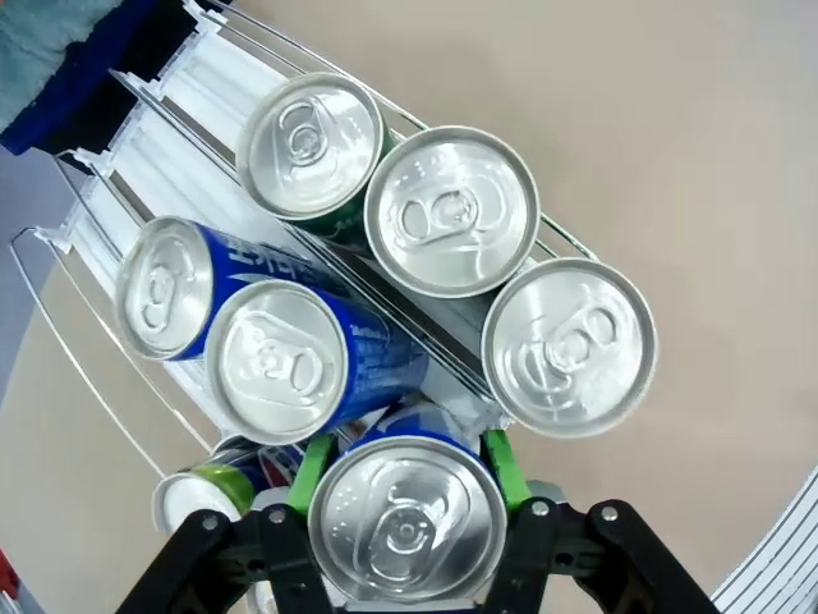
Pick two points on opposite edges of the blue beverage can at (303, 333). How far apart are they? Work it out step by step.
Real size: about 4.6 cm
Opposite edges: (281, 281), (341, 424)
Size in the image = sqrt((341 - 281)^2 + (424 - 281)^2) = 155 px
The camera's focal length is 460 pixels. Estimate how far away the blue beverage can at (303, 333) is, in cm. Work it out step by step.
Depth = focal length * real size / size in the image = 460 * 4.6 / 155 = 13.7 cm
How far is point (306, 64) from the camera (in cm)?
29.2
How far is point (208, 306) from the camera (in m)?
0.143
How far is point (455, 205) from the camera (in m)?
0.132
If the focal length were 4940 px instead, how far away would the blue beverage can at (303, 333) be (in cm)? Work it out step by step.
Depth = focal length * real size / size in the image = 4940 * 4.6 / 155 = 146.6 cm
